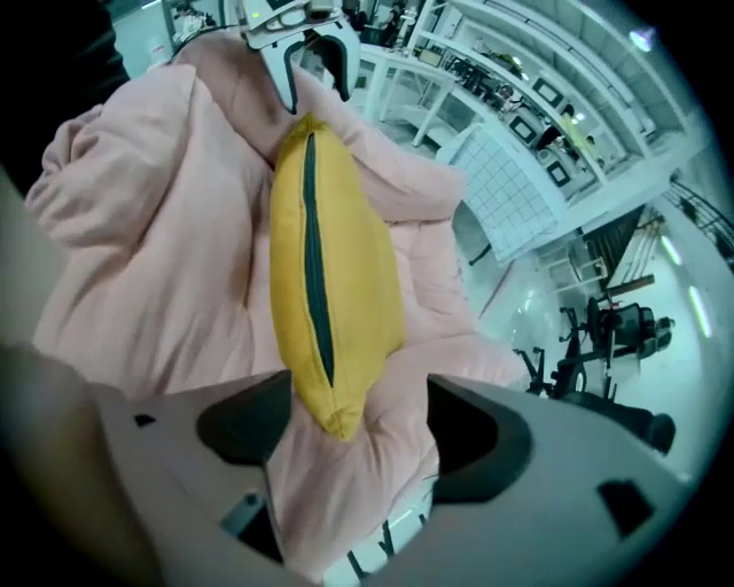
What distance is point (x=413, y=367) from the camera at? 296 mm
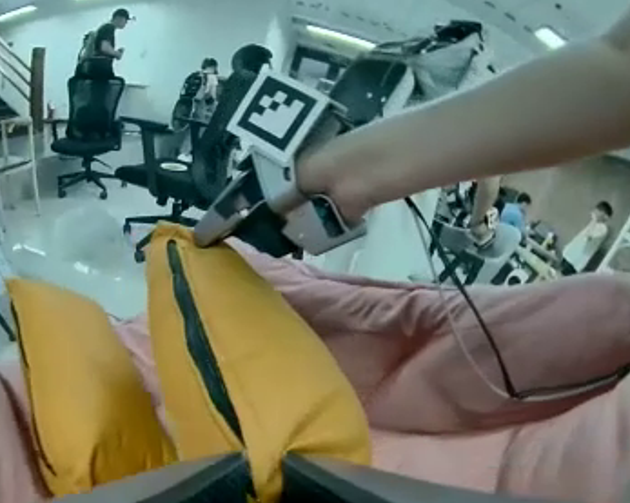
What distance is point (x=33, y=166) from the camera at? 1264 mm
